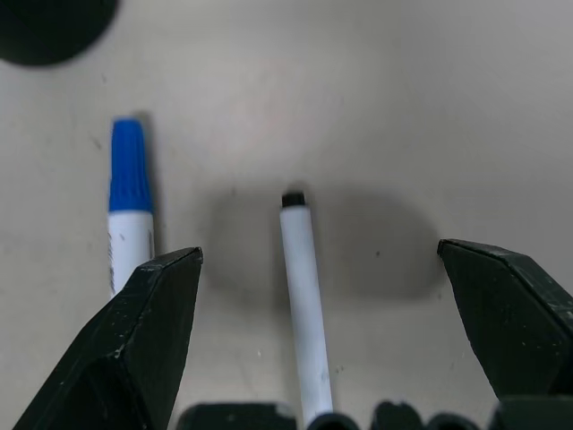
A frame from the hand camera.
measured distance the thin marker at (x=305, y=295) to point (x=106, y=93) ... 10 cm
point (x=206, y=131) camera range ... 12 cm
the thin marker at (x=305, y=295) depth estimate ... 10 cm
